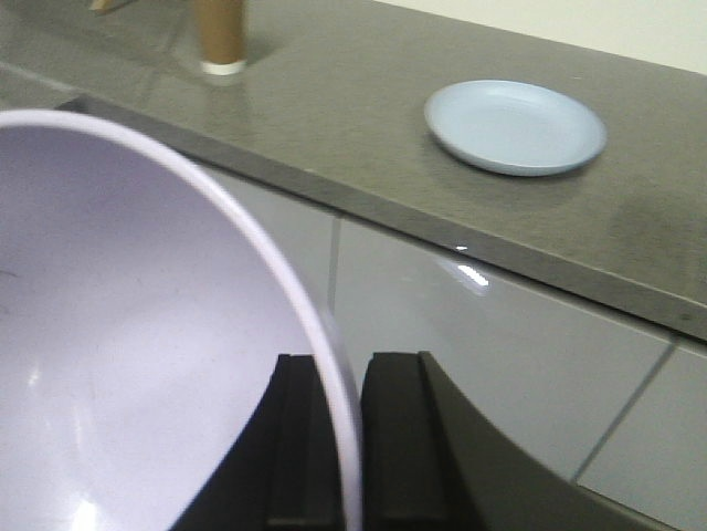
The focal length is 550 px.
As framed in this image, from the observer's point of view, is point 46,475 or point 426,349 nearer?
point 46,475

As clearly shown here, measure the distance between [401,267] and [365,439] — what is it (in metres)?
0.604

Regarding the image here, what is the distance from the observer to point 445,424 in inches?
3.38

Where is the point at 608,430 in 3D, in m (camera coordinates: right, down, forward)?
(0.320, 0.228, 0.695)

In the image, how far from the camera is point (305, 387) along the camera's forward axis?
3.88 inches

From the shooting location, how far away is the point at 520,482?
71mm

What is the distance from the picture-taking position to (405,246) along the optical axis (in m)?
0.669

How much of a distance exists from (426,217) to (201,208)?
49.9 cm

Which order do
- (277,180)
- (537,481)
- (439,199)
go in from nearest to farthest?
(537,481) → (439,199) → (277,180)

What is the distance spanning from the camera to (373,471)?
0.082m

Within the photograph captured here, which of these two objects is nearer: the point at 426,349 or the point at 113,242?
the point at 113,242

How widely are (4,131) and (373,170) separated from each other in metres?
0.566

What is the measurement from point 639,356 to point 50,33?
998 millimetres

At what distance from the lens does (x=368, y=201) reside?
2.114 ft

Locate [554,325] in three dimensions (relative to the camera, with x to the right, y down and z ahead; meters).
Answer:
(0.230, 0.088, 0.632)

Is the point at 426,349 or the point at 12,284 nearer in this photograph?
the point at 12,284

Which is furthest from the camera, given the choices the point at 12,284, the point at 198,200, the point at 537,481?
the point at 12,284

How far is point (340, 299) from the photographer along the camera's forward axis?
78.3 centimetres

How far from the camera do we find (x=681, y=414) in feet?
2.069

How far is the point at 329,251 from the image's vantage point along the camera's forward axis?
2.418 feet

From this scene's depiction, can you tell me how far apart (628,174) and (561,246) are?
0.181 metres

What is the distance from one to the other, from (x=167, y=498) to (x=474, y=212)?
1.666ft

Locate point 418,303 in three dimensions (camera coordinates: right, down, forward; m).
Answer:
(0.084, 0.071, 0.715)
